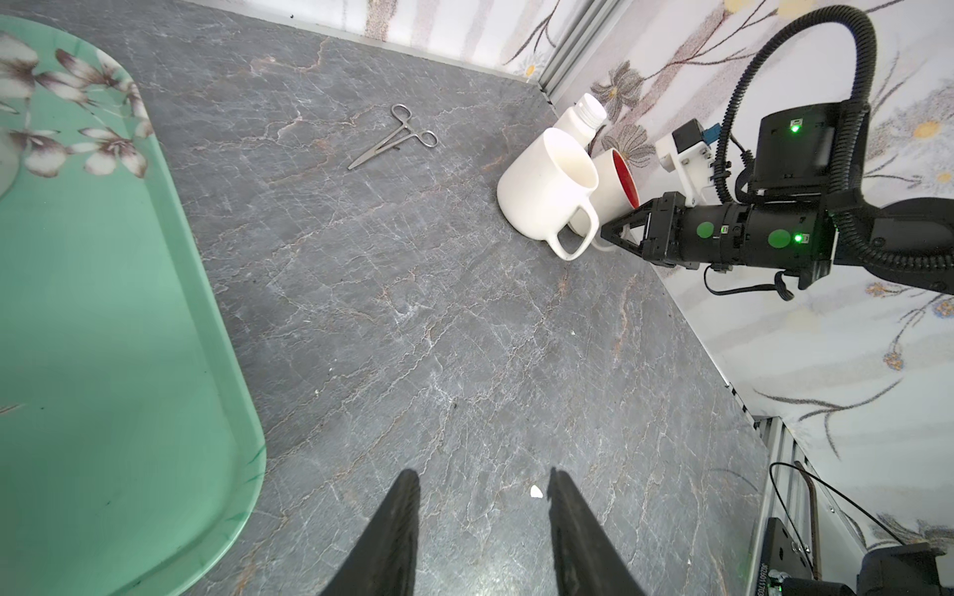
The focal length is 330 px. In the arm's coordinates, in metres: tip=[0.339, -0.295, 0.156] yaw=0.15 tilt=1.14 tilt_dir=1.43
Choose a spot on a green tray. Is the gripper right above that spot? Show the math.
Green tray: pixel (134, 441)
Where the gripper would land: (353, 511)
Gap right in the picture ≈ -0.108 m
Gap up in the picture ≈ 0.024 m
Picture right, in the arm's axes = (cos(yaw), sin(yaw)) = (cos(0.15), sin(0.15)) = (0.989, 0.149)
Picture up, in the arm's axes = (-sin(yaw), cos(yaw)) = (-0.149, 0.989)
Move = gap right × picture right + gap up × picture up = -0.108 × (0.989, 0.149) + 0.024 × (-0.149, 0.989) = (-0.110, 0.008) m
Goal = tip + move = (0.339, -0.295) + (-0.110, 0.008) = (0.229, -0.287) m
Distance to move = √((-0.110)² + 0.008²) = 0.110 m
Lined up (within 0.02 m)? 0.110 ≥ 0.02, so no
